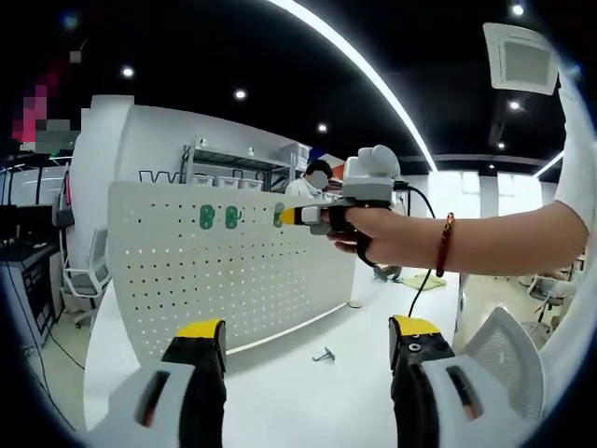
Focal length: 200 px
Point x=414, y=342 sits 2.9 in from the camera.
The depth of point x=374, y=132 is 149.7 in.
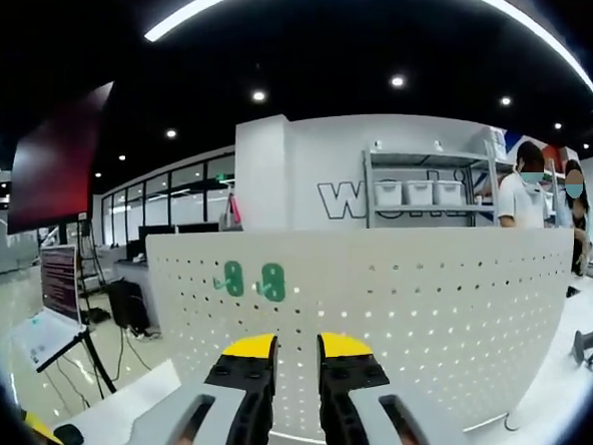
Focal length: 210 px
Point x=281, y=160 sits 98.9 in from the camera.
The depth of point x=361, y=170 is 99.7 in.
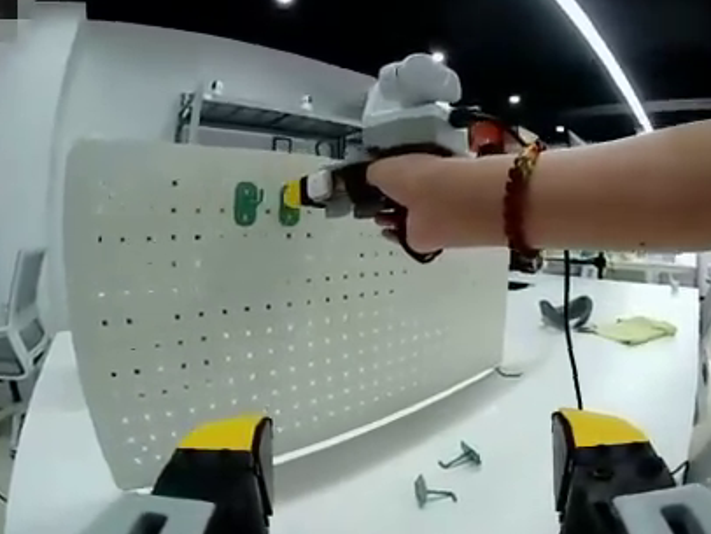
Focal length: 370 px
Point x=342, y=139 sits 128.0 in from the camera.
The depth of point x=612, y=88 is 146.6 in.
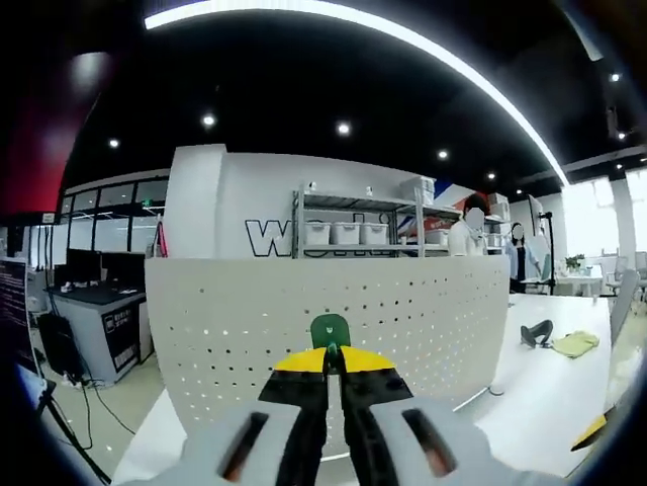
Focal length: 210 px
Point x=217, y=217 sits 91.3 in from the camera.
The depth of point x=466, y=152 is 119.4 in.
